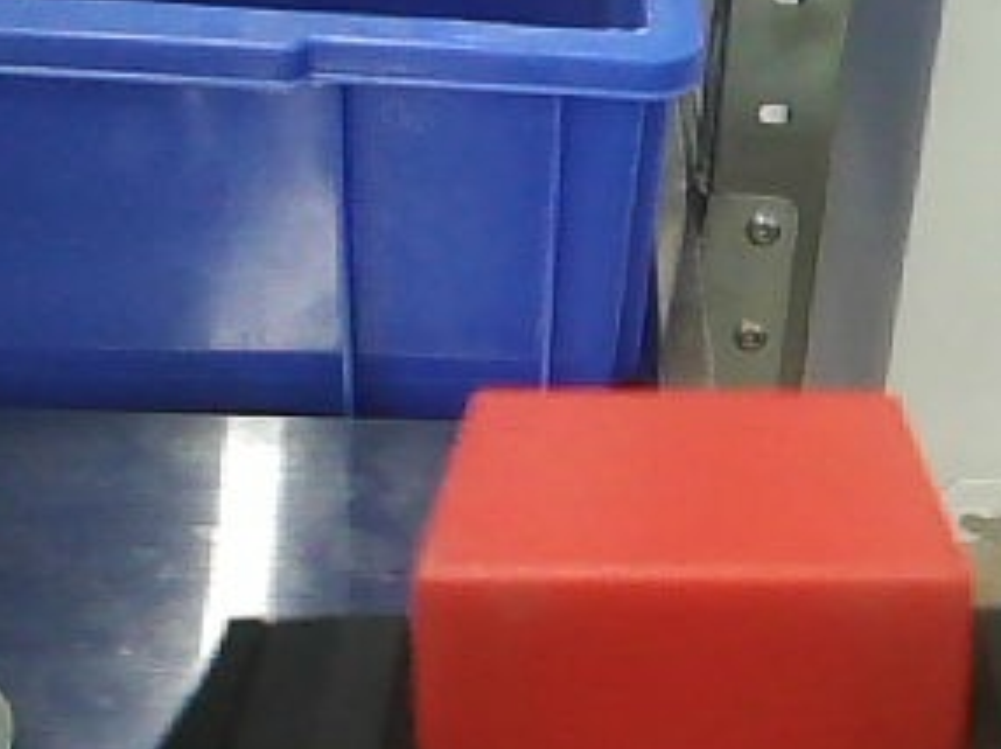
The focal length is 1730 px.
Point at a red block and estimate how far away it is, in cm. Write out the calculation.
Position in the image: (698, 600)
Edge pixels: (418, 722), (964, 722)
Size in pixels = 964 − 418 = 546 px
Actual size ≈ 3.3 cm
Distance = focal length × actual size ÷ size in pixels = 1730 × 3.3 ÷ 546 = 10.5 cm
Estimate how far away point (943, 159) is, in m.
0.79
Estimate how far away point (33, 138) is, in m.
0.51
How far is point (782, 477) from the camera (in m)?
0.11
